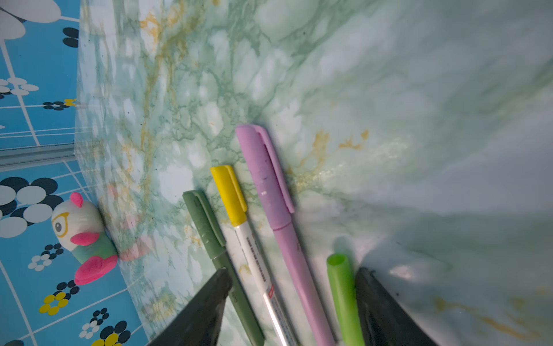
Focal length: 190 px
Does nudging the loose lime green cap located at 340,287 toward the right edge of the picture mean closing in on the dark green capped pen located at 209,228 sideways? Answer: No
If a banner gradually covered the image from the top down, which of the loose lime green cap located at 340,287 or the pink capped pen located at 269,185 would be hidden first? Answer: The pink capped pen
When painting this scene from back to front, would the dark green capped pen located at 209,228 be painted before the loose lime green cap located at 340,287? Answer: Yes
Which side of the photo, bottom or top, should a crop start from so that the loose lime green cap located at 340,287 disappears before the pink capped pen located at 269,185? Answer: Bottom
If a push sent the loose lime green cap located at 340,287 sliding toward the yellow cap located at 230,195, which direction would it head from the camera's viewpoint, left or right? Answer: Left
